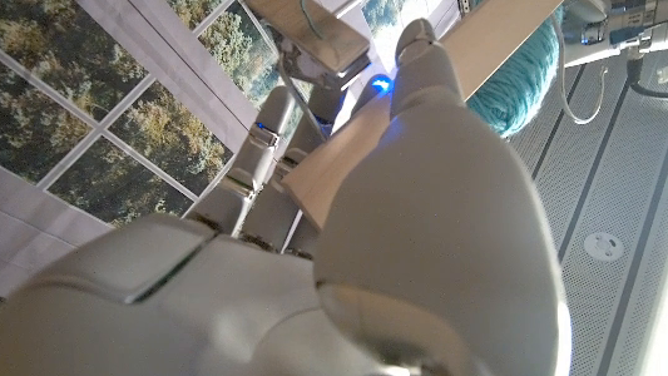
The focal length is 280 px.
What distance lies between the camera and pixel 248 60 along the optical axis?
58.6 cm

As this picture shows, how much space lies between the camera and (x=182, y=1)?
490 millimetres

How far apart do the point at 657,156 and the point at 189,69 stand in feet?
5.661

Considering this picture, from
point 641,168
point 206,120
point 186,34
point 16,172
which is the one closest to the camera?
point 16,172

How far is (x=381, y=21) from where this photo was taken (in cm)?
79.7

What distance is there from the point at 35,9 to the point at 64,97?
4.23 inches

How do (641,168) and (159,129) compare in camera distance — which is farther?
(641,168)

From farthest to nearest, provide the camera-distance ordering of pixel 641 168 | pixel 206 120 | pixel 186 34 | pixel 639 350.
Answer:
pixel 641 168 > pixel 639 350 > pixel 206 120 > pixel 186 34

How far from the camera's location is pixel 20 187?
0.415 metres

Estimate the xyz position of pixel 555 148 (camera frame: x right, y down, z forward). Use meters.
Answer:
(1.092, -0.179, 1.367)

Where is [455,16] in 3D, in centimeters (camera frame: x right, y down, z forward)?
(44.9, -58.3, 102.7)

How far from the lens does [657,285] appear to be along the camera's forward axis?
3.122ft

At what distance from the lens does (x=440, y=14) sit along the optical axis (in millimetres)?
964

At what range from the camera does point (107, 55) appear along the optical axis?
1.449 ft

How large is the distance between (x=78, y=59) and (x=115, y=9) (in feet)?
0.301

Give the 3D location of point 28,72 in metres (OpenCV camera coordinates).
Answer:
(-0.431, -0.151, 0.393)

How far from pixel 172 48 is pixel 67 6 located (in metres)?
0.135

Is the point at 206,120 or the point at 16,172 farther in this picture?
the point at 206,120

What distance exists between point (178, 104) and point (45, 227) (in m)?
0.273

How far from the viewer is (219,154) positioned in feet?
1.946

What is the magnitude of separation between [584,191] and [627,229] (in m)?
0.199

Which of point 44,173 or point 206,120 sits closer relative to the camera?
point 44,173

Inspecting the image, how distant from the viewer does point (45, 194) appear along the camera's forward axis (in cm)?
43.4
